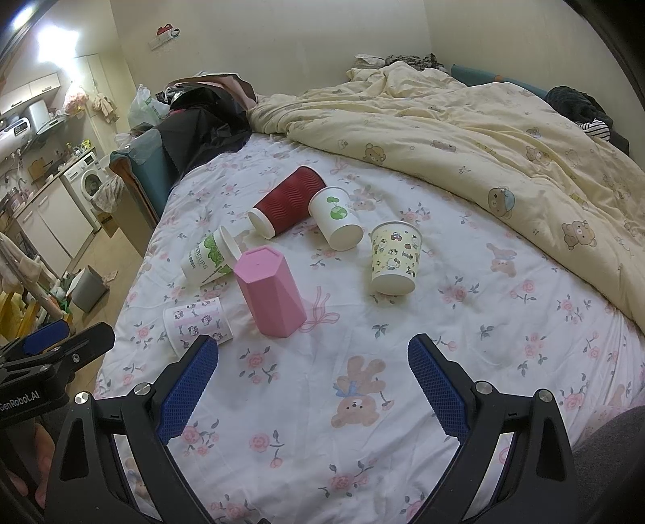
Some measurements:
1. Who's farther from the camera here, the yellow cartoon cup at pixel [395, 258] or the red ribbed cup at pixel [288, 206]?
The red ribbed cup.
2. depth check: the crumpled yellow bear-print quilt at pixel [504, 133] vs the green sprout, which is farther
The crumpled yellow bear-print quilt.
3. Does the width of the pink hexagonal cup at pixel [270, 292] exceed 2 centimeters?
Yes.
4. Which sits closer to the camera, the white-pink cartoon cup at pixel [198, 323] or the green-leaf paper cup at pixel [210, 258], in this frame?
The white-pink cartoon cup.
